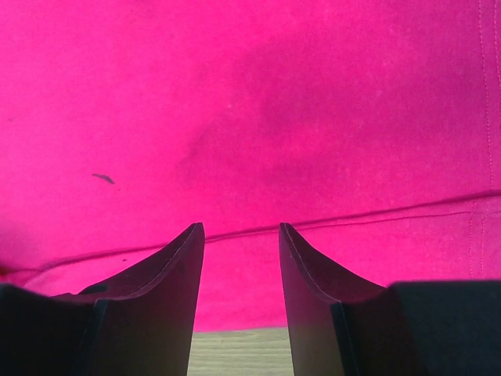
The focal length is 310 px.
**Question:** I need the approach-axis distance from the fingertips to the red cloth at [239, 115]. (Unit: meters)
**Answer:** 0.086 m

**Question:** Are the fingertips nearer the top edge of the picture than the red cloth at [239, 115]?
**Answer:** no

